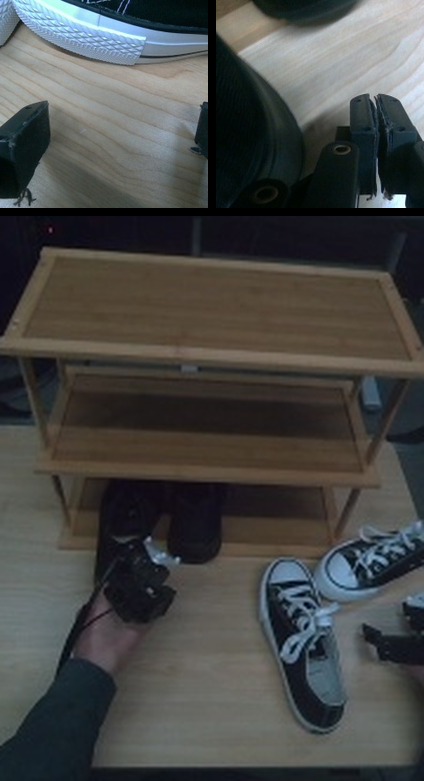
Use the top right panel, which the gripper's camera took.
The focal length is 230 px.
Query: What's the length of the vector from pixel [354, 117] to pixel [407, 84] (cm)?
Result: 6.6 centimeters
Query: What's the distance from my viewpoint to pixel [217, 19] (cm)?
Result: 15.8 centimeters
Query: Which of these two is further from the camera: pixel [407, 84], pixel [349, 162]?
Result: pixel [407, 84]
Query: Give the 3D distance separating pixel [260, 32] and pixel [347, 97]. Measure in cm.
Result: 7.1 centimeters
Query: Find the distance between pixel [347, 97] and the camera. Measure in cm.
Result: 13.7 centimeters
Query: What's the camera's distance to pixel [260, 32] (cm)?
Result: 15.4 centimeters
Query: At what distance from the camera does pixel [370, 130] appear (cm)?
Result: 7.7 centimeters
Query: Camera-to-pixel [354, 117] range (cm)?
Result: 8.6 centimeters
